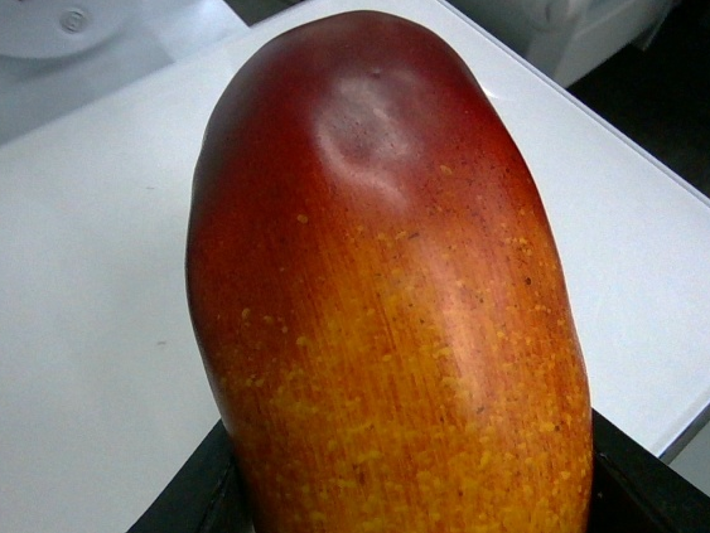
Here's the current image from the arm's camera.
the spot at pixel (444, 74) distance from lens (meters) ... 0.08
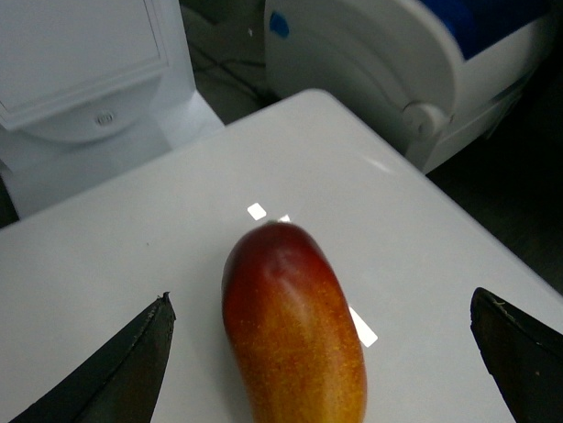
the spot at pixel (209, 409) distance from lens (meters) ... 0.19
